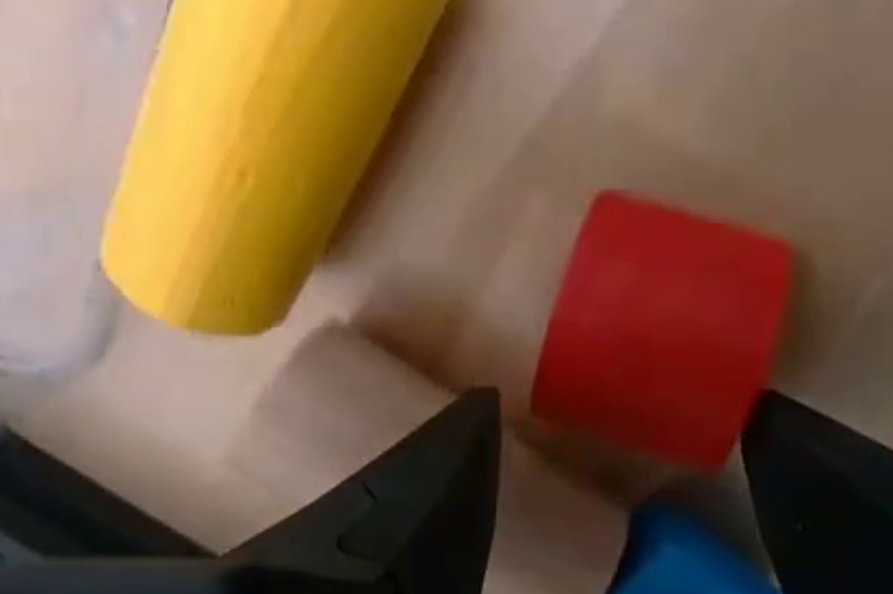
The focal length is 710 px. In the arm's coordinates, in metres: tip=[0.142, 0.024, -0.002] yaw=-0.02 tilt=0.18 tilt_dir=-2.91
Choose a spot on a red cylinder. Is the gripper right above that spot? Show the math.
Red cylinder: at (662, 328)
Spot straight below the gripper: (618, 431)
Offset right in the image ≈ 0.007 m
Offset up in the image ≈ 0.022 m
Image right, in the arm's axes = (cos(yaw), sin(yaw)) = (cos(-0.02), sin(-0.02)) = (1.000, -0.020)
Image up, in the arm's axes = (-sin(yaw), cos(yaw)) = (0.020, 1.000)
Move = offset right × image right + offset up × image up = 0.007 × (1.000, -0.020) + 0.022 × (0.020, 1.000) = (0.007, 0.022) m
New position = tip + move = (0.142, 0.024) + (0.007, 0.022) = (0.149, 0.046) m
Length of the move = √(0.007² + 0.022²) = 0.023 m
Lined up (within 0.02 m)? 0.023 ≥ 0.02, so no
